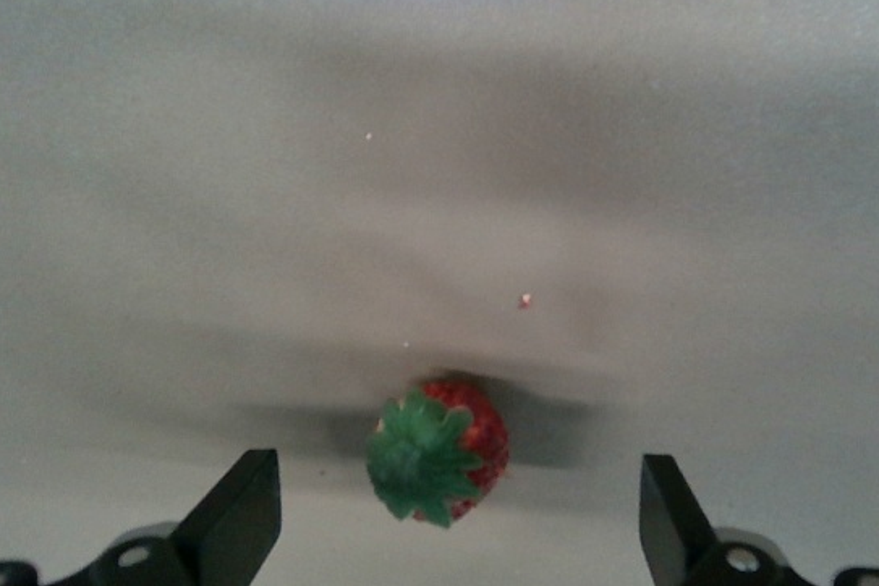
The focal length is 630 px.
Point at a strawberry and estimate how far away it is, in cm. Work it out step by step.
Location: (436, 447)
Endpoints: (379, 498), (490, 403)
Apparent span = √((490 - 379)² + (498 - 403)²) = 146 px
Actual span ≈ 3.2 cm
Distance from the camera = focal length · actual span / apparent span = 630 · 3.2 / 146 = 13.8 cm
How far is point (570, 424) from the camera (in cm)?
16.3
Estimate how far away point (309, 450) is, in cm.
16.6
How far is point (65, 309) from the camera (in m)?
0.150
